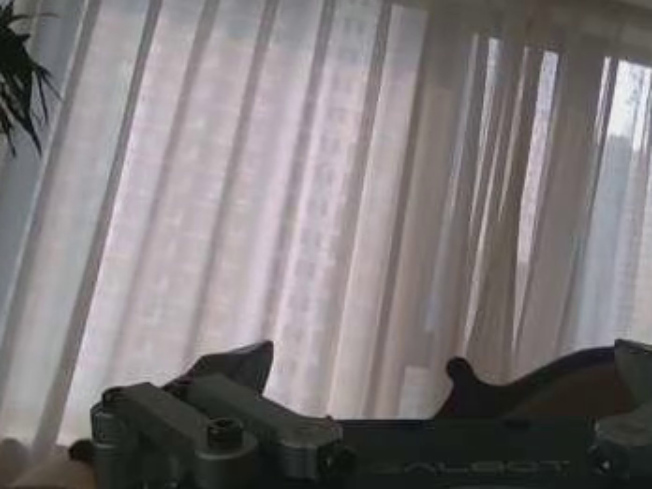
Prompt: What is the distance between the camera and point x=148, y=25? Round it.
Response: 8ft

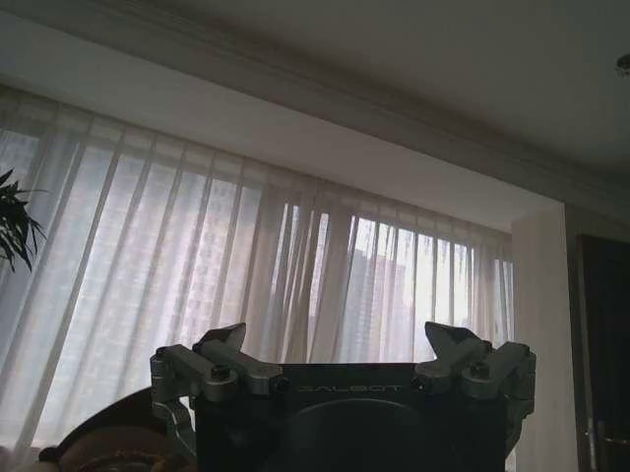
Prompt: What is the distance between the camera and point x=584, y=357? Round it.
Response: 7ft

